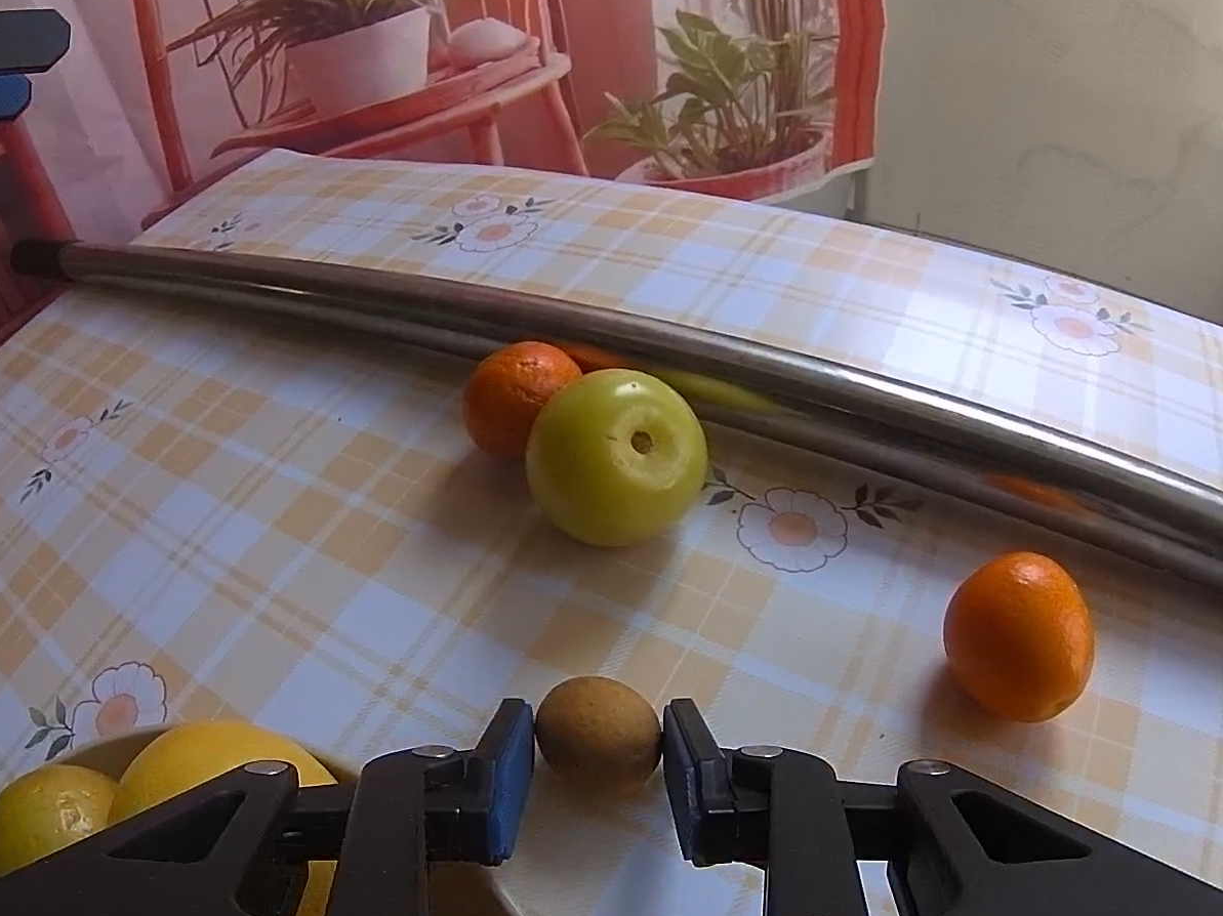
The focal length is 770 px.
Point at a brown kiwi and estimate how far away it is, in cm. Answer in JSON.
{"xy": [601, 735], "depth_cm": 13.3}
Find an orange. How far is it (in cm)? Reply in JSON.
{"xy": [512, 402], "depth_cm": 21.6}
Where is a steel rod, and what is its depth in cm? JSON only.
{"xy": [840, 397], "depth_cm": 20.7}
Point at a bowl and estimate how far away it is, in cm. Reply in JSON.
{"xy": [96, 750], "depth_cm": 15.7}
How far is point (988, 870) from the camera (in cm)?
6.2
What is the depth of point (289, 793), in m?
0.08
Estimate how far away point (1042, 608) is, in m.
0.15
